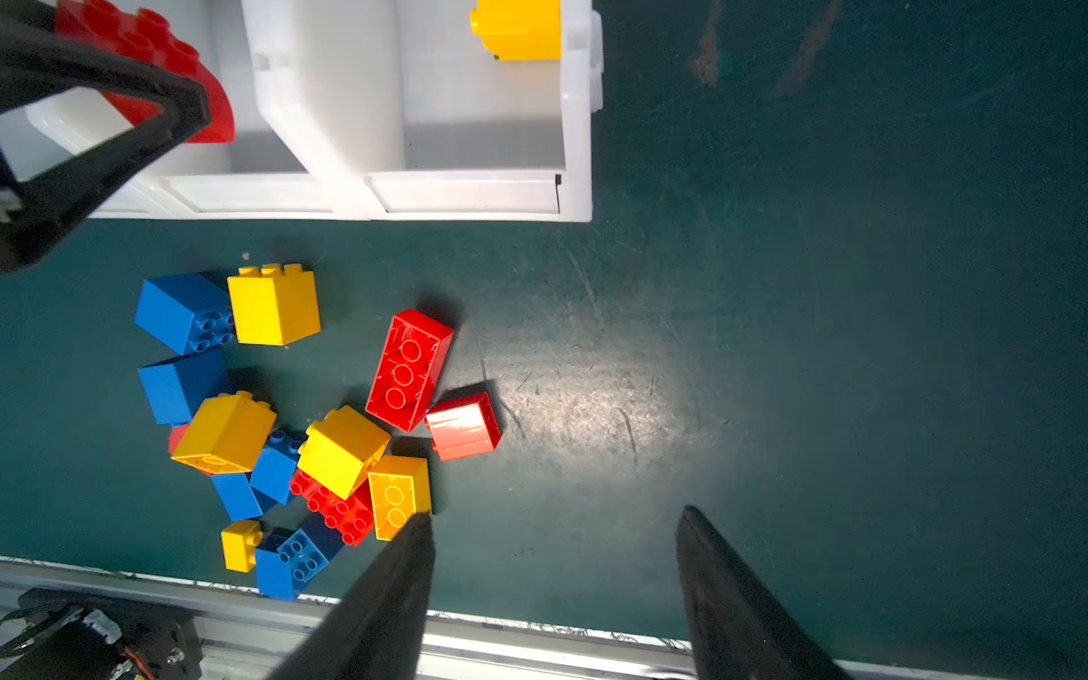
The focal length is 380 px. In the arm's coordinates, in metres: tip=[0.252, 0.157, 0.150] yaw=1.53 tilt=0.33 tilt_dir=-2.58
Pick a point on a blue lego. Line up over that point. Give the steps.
Blue lego: at (183, 310)
Going straight down, the gripper lands at: (585, 359)
Error right in the image ≈ -0.249 m
Error up in the image ≈ 0.024 m
Image right, in the arm's axes = (cos(yaw), sin(yaw)) = (cos(1.53), sin(1.53)) = (0.041, 0.999)
Image up, in the arm's axes = (-sin(yaw), cos(yaw)) = (-0.999, 0.041)
Move = error right × image right + error up × image up = -0.249 × (0.041, 0.999) + 0.024 × (-0.999, 0.041) = (-0.034, -0.248) m
Target = tip + move = (0.252, 0.157) + (-0.034, -0.248) = (0.218, -0.091) m
Length of the move = √((-0.034)² + (-0.248)²) = 0.250 m
Already lined up (within 0.02 m)? 0.250 ≥ 0.02, so no
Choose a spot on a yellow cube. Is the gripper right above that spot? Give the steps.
Yellow cube: at (398, 483)
Going straight down, the gripper lands at: (585, 359)
Error right in the image ≈ -0.118 m
Error up in the image ≈ -0.079 m
Image right, in the arm's axes = (cos(yaw), sin(yaw)) = (cos(1.53), sin(1.53)) = (0.041, 0.999)
Image up, in the arm's axes = (-sin(yaw), cos(yaw)) = (-0.999, 0.041)
Move = error right × image right + error up × image up = -0.118 × (0.041, 0.999) + (-0.079) × (-0.999, 0.041) = (0.074, -0.121) m
Target = tip + move = (0.252, 0.157) + (0.074, -0.121) = (0.326, 0.036) m
Length of the move = √(0.074² + (-0.121)²) = 0.142 m
Lined up (within 0.02 m)? 0.142 ≥ 0.02, so no
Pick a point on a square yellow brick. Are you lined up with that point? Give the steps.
Square yellow brick: at (273, 293)
Going straight down, the gripper lands at: (585, 359)
Error right in the image ≈ -0.181 m
Error up in the image ≈ 0.036 m
Image right, in the arm's axes = (cos(yaw), sin(yaw)) = (cos(1.53), sin(1.53)) = (0.041, 0.999)
Image up, in the arm's axes = (-sin(yaw), cos(yaw)) = (-0.999, 0.041)
Move = error right × image right + error up × image up = -0.181 × (0.041, 0.999) + 0.036 × (-0.999, 0.041) = (-0.043, -0.179) m
Target = tip + move = (0.252, 0.157) + (-0.043, -0.179) = (0.209, -0.022) m
Length of the move = √((-0.043)² + (-0.179)²) = 0.184 m
Lined up (within 0.02 m)? 0.184 ≥ 0.02, so no
